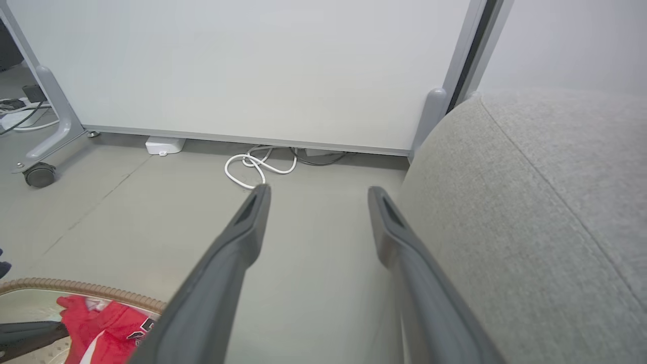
The camera is separated from the seat at x=530, y=202 by 14.7 cm.
The photo places the clothing at x=100, y=323 at a depth of 26.1 cm.
The difference in camera distance, the surface at x=83, y=243 minus the surface at x=557, y=142, is 30.8 cm.
The distance from the surface at x=247, y=342 to the seat at x=530, y=202 is 39.5 cm.
As the crow flies, the clothing at x=100, y=323 to the small white box at x=164, y=146 is 54.9 cm.
The vector from the surface at x=453, y=269 to the surface at x=229, y=151 has a length of 67.7 cm.
Going straight from the surface at x=172, y=34 to the surface at x=557, y=142 covers 64.2 cm.
The estimated depth of the small white box at x=164, y=146 from the camera is 70.0 cm.
